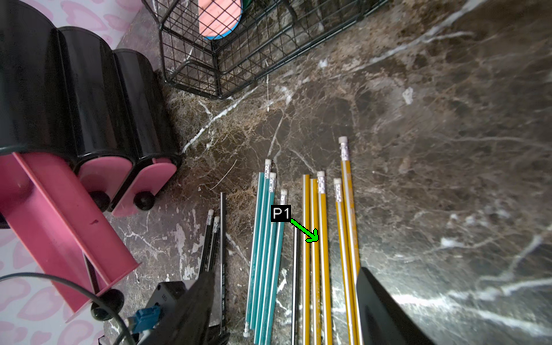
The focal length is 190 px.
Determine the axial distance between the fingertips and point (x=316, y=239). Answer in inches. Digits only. 3.0
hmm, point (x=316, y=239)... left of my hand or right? right
